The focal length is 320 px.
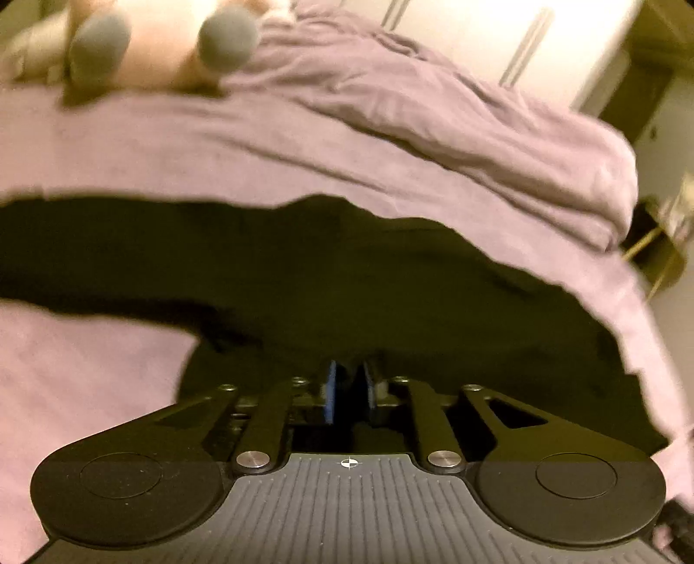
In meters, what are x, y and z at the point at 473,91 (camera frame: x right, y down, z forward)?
(0.299, -0.466, 0.627)

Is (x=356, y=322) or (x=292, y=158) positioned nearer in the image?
(x=356, y=322)

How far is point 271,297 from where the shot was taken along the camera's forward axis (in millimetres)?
202

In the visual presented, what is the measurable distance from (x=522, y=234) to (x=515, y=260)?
0.321ft

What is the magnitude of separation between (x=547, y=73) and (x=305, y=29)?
1.78 metres

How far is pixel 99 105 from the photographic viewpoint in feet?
0.99

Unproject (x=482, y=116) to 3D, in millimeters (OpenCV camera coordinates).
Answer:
(286, -361, 576)

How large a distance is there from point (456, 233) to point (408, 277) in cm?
9.3

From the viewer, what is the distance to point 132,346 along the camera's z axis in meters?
0.15

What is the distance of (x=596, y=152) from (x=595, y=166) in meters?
0.05

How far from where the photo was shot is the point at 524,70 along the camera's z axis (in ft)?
4.79

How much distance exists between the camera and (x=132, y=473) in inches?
1.88

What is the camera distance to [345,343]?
19.7cm

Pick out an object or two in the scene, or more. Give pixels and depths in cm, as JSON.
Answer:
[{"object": "lilac bed", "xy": [109, 143], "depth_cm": 25.8}]

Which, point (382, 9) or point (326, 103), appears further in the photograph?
point (382, 9)

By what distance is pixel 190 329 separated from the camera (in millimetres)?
171

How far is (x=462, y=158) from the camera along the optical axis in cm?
49.7
